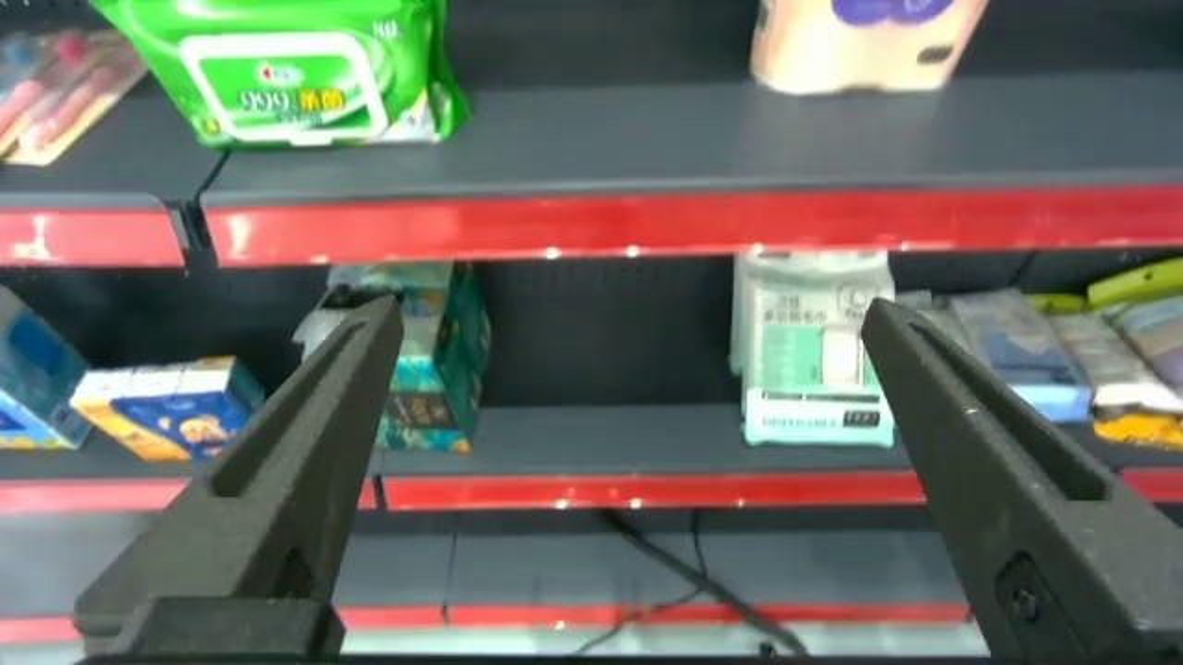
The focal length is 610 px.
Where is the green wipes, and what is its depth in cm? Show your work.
Position in the image: (278, 74)
Edge pixels: (156, 73), (451, 73)
Size in the image = 451 - 156 = 295 px
True size: about 19.8 cm
Distance from the camera = focal length * true size / size in the image = 610 * 19.8 / 295 = 40.9 cm
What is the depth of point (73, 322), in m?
0.854
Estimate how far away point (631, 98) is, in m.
0.480
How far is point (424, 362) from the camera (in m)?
0.619
